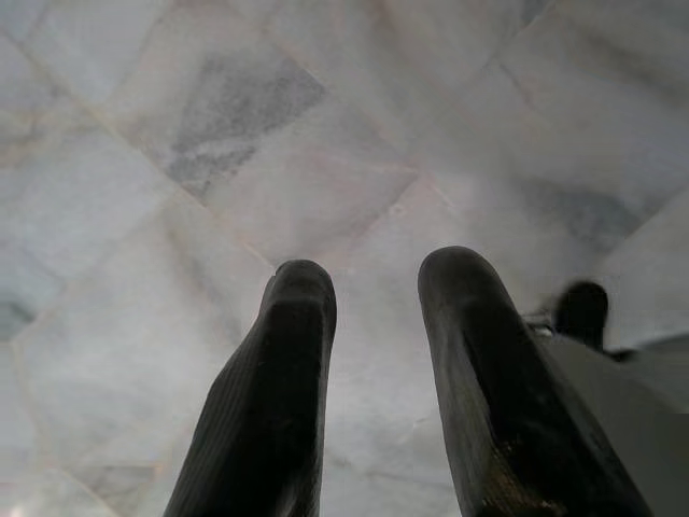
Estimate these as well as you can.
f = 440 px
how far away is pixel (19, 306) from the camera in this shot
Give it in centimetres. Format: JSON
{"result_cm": 66.7}
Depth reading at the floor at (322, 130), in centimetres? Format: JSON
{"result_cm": 63.2}
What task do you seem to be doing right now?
No clear task; gripper open and empty
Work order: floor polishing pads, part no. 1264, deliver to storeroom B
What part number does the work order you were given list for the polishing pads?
1264
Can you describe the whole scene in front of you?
I'm looking at a pale, marble-like tiled floor with grey patches and thin joint lines. My two dark gripper fingers reach in from the bottom of the view with a gap between them. At the right there is a blurry dark rounded object next to a greyish surface.
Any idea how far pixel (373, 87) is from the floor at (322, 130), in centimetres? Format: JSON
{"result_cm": 9.5}
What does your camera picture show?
It shows my two black gripper fingers held open over a light marble-patterned floor, with a blurry dark object off to the right.
